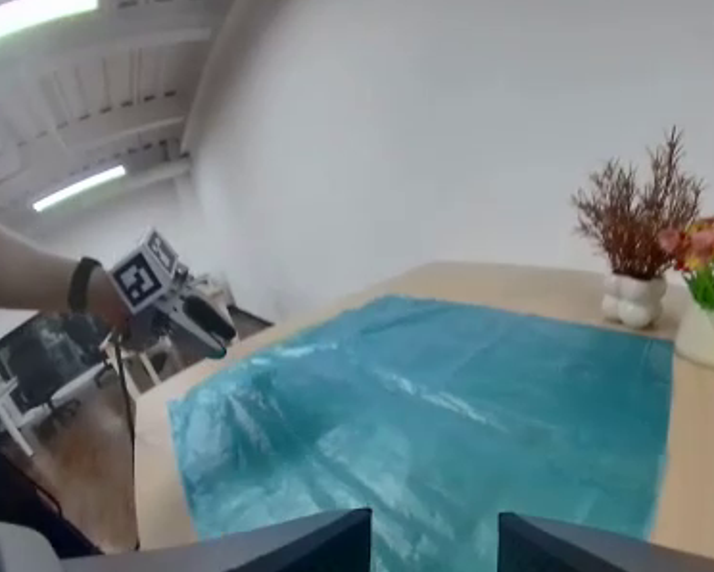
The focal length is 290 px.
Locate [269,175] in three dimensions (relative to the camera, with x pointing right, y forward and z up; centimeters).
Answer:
(-60.5, 205.8, 75.8)

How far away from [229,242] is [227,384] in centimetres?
310.4

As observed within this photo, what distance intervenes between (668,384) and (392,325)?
1.509ft

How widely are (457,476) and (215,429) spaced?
1.117 feet

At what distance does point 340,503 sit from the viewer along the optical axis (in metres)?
0.201

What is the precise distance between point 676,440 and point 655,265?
28.3 centimetres

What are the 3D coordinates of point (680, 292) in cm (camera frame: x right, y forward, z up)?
(67.7, 38.5, 3.9)

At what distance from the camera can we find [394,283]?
34.72 inches

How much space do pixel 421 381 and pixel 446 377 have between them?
3.3cm

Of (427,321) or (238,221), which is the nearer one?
(427,321)

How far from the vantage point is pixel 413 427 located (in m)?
0.267

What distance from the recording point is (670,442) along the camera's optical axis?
0.420 ft

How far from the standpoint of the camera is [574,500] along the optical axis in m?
0.128

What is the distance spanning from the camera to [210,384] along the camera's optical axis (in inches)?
20.39

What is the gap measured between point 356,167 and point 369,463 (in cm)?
129.1

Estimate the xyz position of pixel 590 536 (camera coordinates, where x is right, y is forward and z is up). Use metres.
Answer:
(0.065, 0.044, -0.071)

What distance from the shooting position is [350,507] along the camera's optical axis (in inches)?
7.66

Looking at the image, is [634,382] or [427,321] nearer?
[634,382]

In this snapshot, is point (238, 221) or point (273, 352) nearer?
point (273, 352)

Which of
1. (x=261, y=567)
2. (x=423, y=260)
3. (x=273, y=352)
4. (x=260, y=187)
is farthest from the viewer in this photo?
(x=260, y=187)

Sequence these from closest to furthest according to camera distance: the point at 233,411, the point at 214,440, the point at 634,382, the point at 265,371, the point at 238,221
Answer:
the point at 634,382 < the point at 214,440 < the point at 233,411 < the point at 265,371 < the point at 238,221

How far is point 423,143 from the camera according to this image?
1000mm

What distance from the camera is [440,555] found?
0.131m
